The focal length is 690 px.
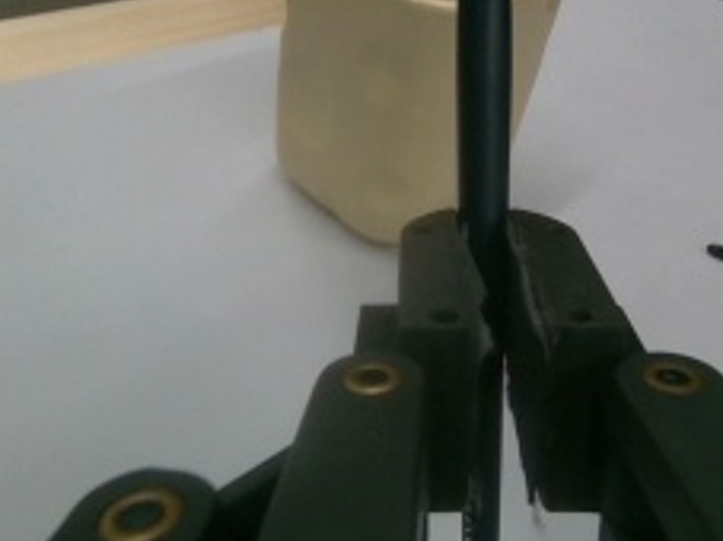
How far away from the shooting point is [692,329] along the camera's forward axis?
27.6 centimetres

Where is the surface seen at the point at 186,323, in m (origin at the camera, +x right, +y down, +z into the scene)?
(-0.060, 0.018, 0.245)

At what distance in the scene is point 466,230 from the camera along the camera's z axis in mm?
85

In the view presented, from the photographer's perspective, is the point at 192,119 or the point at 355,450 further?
the point at 192,119

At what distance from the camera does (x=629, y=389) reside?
2.62 inches

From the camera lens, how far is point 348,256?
0.915ft

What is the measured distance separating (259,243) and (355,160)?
0.053 metres

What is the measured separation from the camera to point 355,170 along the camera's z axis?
0.258 m

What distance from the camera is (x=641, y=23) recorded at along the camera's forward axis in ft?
1.600

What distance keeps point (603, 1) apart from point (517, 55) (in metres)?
0.322

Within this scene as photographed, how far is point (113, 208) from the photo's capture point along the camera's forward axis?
28.1 centimetres

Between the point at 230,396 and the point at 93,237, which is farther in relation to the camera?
the point at 93,237

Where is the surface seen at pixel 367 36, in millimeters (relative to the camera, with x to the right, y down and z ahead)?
(2, -77, 223)

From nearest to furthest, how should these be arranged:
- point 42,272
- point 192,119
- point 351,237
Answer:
point 42,272
point 351,237
point 192,119

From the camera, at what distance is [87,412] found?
21.7cm

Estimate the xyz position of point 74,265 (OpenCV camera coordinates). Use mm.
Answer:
(-103, -2, 257)

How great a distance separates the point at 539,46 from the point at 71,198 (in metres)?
0.193

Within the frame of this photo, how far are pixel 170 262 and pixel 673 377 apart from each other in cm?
22.1

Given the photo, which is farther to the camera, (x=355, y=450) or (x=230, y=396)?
(x=230, y=396)

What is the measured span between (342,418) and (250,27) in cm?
41.7

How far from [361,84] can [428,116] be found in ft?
0.084

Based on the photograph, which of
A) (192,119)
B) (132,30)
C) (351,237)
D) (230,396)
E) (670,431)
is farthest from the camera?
(132,30)

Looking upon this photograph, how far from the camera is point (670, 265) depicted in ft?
0.989
